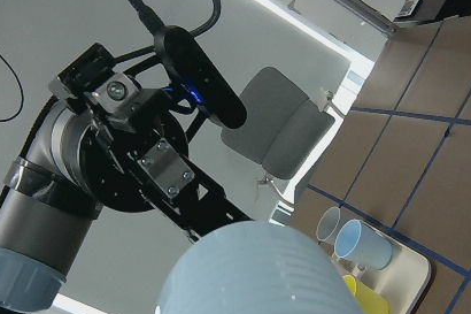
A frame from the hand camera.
Prompt: Set the gripper width for the cup at pixel (x=357, y=243): how wide is it? Use centimeters. Just the number.
Response: 7.2

Prompt: Please estimate the real-world length of the cup at pixel (x=357, y=243), taking its longest visible dimension. Use centimeters. Just the number.
Response: 10.2

